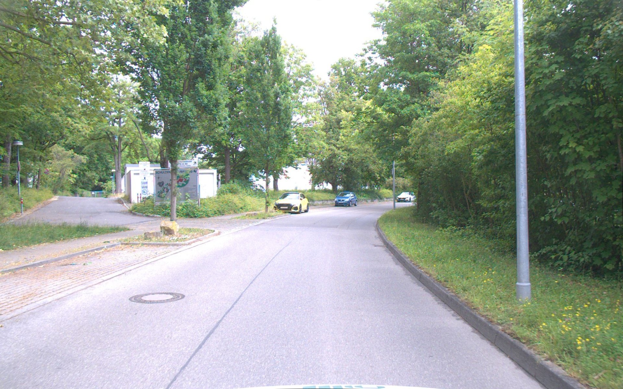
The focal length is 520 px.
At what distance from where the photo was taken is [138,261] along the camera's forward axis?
11.4 meters

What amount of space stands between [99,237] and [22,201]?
22054 mm

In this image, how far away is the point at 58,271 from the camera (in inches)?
397

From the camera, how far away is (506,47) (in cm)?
753

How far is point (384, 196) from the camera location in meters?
74.6

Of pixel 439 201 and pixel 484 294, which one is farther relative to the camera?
pixel 439 201

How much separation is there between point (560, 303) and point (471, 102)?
20.4 feet

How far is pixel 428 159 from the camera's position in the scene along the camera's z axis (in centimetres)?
1980

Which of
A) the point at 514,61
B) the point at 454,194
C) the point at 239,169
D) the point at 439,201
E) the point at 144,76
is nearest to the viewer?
the point at 514,61

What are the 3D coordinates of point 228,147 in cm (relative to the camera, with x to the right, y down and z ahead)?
(-712, -341, 4254)

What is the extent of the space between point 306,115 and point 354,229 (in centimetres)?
3190

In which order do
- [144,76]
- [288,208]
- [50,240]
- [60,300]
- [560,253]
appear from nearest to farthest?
[60,300]
[560,253]
[50,240]
[144,76]
[288,208]

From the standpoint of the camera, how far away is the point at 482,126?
11647 millimetres

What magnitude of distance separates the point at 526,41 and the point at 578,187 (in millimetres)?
3400

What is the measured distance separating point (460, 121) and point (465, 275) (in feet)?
22.0

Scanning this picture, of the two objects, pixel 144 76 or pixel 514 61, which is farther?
pixel 144 76

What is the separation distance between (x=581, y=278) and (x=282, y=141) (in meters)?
24.7

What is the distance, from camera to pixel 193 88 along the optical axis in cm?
1853

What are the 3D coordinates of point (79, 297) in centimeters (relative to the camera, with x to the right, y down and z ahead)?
(-349, 150, 774)

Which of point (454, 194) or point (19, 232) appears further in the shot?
point (454, 194)

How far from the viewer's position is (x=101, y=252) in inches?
517

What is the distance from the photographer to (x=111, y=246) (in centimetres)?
1403

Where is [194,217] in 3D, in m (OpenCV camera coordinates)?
(-6.87, 1.37, 29.41)
